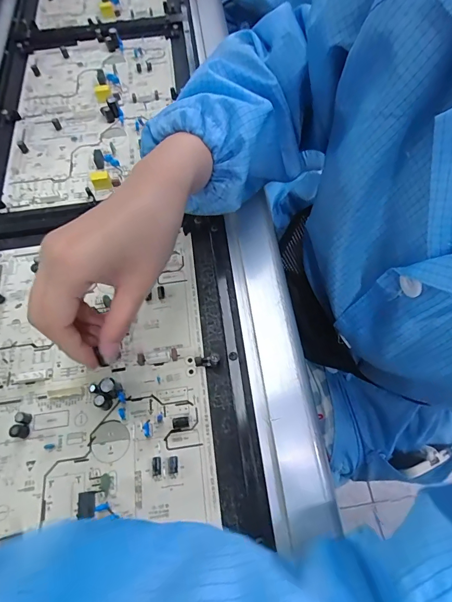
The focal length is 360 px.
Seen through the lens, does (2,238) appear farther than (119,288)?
Yes

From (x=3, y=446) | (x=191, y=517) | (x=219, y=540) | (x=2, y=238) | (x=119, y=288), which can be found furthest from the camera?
(x=2, y=238)

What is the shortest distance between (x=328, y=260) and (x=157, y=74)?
0.354 meters

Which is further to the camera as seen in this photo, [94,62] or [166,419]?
[94,62]

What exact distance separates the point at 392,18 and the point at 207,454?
307mm

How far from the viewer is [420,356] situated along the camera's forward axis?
0.258 metres

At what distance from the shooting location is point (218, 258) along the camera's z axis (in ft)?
1.152

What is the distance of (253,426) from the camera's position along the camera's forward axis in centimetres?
28.5

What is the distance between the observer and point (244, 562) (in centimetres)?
16.0

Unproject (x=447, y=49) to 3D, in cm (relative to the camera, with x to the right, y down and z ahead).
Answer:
(11.8, -13.4, 18.8)

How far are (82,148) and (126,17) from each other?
0.864 ft

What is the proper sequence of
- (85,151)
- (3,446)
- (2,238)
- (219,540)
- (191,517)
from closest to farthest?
(219,540) < (191,517) < (3,446) < (2,238) < (85,151)

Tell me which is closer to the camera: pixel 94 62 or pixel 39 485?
pixel 39 485

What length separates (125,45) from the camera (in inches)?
19.69

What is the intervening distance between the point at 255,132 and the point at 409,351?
0.649 ft

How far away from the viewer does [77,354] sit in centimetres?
23.3

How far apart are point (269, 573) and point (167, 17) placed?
2.144ft

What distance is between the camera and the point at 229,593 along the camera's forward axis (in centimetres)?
14.4

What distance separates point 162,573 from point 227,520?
0.133 meters

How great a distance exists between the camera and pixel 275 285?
32.8 centimetres

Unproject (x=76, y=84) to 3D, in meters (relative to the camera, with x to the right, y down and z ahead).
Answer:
(-0.195, -0.283, 0.472)

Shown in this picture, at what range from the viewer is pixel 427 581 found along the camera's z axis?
5.72 inches

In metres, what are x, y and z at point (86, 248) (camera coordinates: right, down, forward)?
(-0.078, -0.030, 0.205)
